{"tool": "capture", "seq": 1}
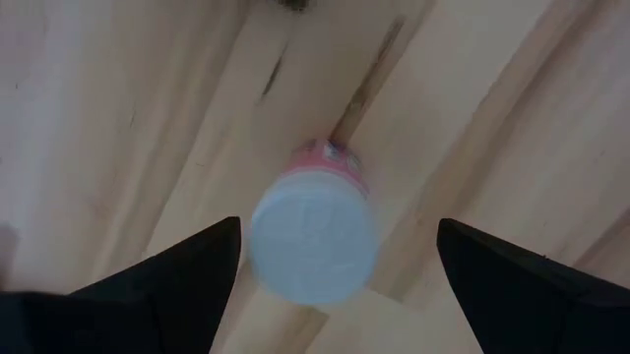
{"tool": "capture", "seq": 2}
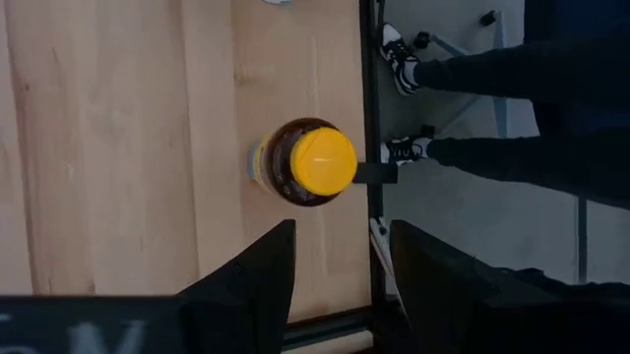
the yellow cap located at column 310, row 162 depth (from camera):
22.2 cm
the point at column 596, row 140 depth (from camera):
73.9 cm
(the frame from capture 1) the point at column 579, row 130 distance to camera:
14.7 cm
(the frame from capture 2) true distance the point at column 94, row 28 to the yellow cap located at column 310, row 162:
24.4 cm
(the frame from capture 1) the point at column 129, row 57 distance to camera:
15.3 cm
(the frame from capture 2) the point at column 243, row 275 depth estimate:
6.5 cm
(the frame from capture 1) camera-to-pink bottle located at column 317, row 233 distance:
8.7 cm
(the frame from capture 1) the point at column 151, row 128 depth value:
16.3 cm
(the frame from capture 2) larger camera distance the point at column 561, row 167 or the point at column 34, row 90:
The point at column 561, row 167
